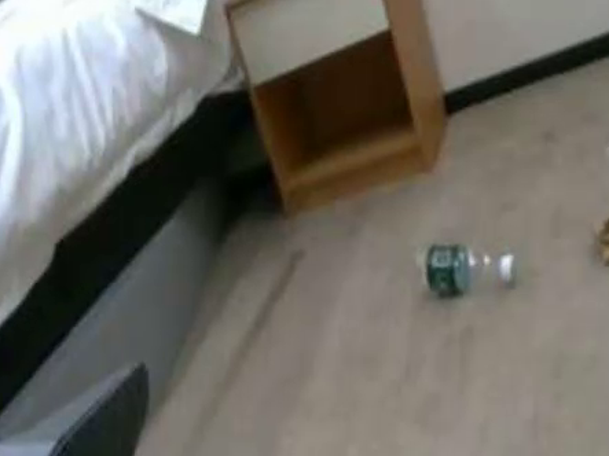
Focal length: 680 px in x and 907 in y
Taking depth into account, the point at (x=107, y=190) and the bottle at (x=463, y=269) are 63.2 cm apart.
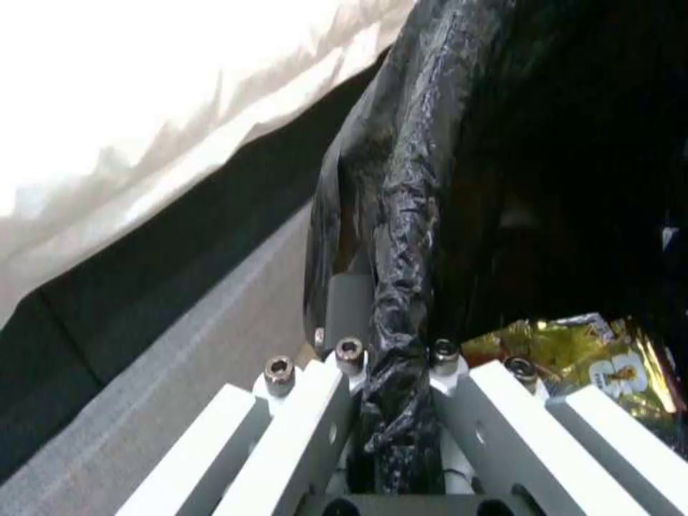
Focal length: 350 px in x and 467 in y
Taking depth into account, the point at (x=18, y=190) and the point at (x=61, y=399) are 17.1 cm apart.
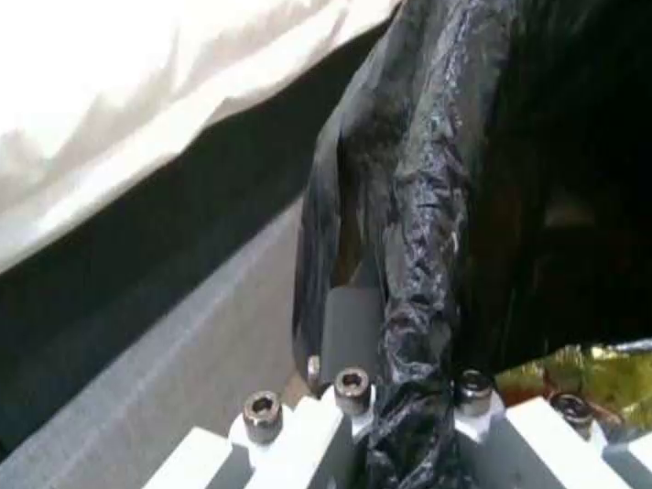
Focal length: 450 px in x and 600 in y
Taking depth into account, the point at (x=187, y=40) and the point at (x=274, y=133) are 16.1 cm apart.
